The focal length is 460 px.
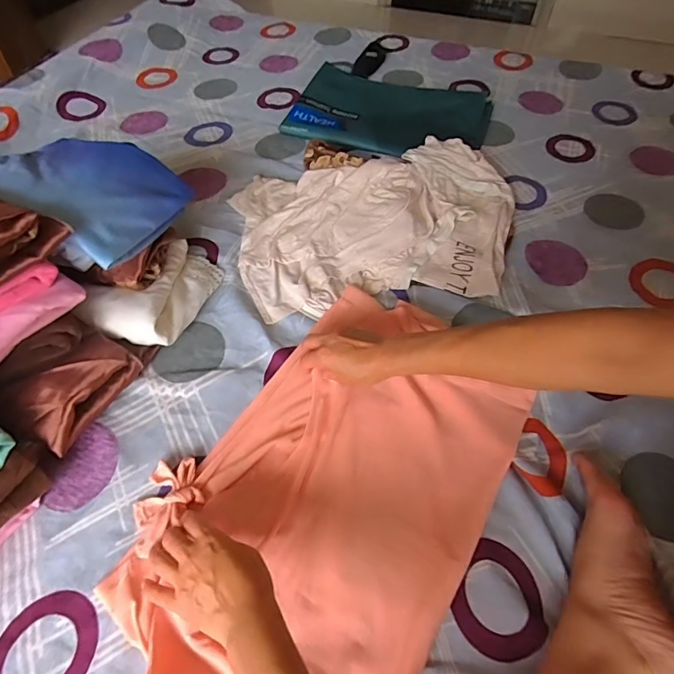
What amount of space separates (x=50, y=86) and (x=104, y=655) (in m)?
0.970

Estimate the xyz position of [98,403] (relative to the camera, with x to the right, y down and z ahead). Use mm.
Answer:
(-271, 73, 524)

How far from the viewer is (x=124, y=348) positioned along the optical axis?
0.551 m

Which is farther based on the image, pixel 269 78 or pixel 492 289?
pixel 269 78

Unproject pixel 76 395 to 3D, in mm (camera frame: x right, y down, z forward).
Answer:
(-274, 59, 485)

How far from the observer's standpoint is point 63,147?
0.575 m

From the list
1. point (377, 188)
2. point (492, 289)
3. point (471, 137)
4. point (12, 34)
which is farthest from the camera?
point (12, 34)

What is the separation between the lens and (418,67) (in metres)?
1.019

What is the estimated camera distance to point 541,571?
470 millimetres

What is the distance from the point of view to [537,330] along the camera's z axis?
380 mm

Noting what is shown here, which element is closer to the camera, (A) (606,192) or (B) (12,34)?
(A) (606,192)

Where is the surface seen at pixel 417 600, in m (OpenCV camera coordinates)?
(0.073, 0.241, 0.452)

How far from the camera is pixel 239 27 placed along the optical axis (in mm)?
1096

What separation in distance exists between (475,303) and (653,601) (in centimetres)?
36.2

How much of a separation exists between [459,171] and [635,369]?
53.8cm

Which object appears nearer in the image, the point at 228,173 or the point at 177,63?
the point at 228,173

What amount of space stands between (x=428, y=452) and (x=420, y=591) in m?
0.134

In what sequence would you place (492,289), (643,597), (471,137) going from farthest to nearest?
(471,137)
(492,289)
(643,597)

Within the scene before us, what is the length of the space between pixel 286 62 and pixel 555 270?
0.772 meters

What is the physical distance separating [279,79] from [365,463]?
33.79 inches

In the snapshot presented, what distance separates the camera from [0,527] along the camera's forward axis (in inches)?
17.48

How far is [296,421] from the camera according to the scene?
548 mm

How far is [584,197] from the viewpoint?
785 mm
